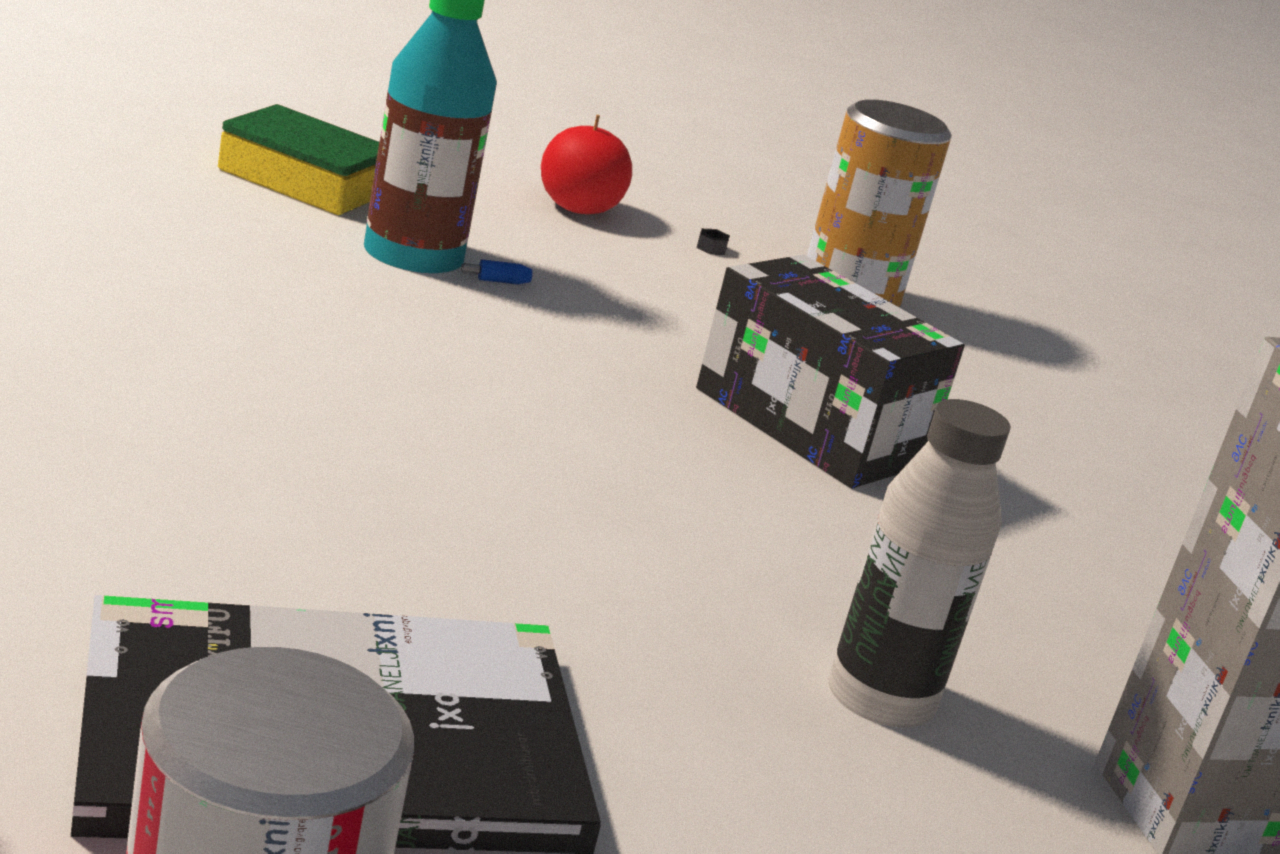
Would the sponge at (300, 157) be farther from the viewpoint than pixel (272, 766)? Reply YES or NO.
YES
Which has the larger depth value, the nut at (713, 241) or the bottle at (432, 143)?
The nut
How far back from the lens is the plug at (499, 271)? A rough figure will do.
109 centimetres
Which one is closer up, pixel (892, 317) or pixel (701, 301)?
Pixel (892, 317)
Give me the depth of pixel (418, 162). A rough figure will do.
105 centimetres
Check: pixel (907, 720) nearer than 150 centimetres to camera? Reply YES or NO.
YES
